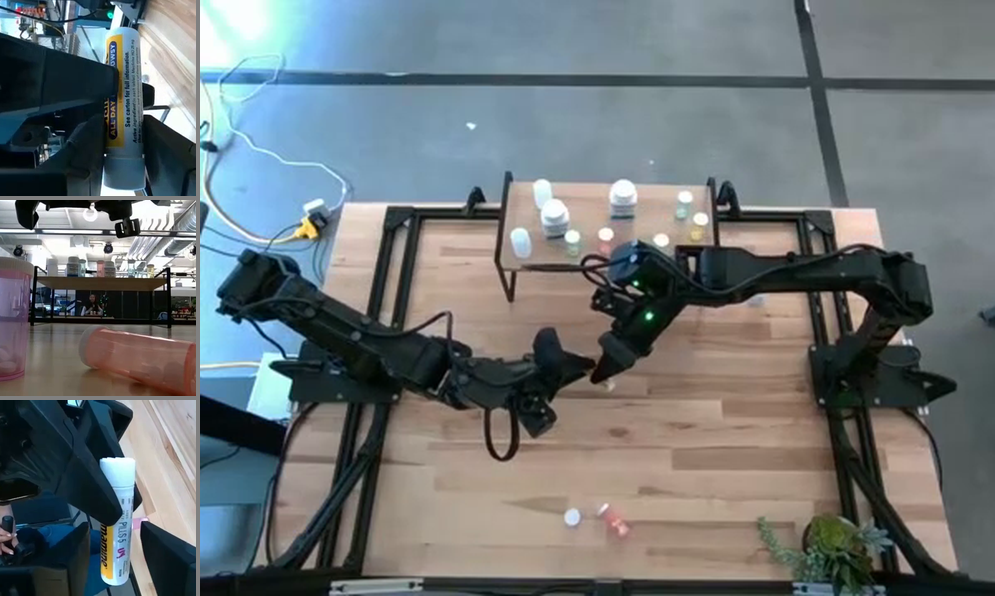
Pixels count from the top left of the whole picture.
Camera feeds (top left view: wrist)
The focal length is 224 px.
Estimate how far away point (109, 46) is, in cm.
11.4
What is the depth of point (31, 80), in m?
0.115
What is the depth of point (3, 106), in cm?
11.6
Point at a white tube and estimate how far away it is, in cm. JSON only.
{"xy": [122, 99], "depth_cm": 10.2}
